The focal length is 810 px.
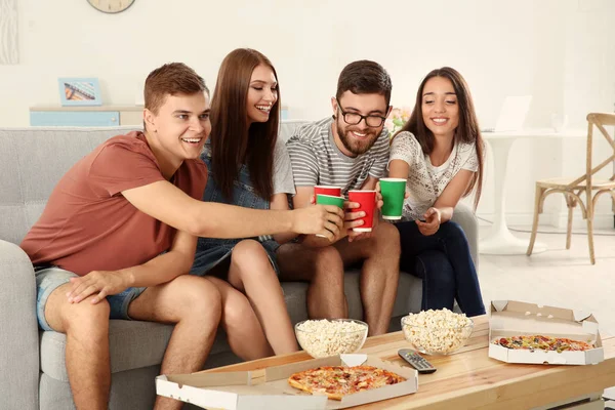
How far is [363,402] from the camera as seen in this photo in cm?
150

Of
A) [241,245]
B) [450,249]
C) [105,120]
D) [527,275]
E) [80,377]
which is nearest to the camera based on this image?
[80,377]

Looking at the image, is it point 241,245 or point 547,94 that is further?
point 547,94

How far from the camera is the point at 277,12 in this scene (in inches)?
233

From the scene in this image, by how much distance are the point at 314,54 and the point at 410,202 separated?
10.9ft

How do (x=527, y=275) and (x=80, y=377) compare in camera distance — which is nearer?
(x=80, y=377)

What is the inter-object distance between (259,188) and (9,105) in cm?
377

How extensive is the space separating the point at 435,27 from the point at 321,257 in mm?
3992

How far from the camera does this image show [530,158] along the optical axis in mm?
6176

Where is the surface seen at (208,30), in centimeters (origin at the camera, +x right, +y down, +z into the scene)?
(-71, -126, 585)

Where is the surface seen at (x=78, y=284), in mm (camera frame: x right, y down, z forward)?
(-544, 189, 1922)

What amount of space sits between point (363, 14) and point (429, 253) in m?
3.60

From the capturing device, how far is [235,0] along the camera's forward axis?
586 cm

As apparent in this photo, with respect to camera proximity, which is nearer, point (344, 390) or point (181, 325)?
point (344, 390)

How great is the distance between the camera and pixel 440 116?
109 inches

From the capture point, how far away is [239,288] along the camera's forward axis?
2.31m

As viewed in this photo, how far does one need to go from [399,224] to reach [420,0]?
357cm

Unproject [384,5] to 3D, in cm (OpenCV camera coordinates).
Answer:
(57, -147, 596)

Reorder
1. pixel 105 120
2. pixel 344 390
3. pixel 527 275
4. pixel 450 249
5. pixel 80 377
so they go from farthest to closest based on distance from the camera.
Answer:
pixel 105 120 > pixel 527 275 > pixel 450 249 > pixel 80 377 > pixel 344 390

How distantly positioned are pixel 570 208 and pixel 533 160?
44.6 inches

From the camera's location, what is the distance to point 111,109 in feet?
17.8

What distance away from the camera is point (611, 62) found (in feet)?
19.5

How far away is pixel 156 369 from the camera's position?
217 cm
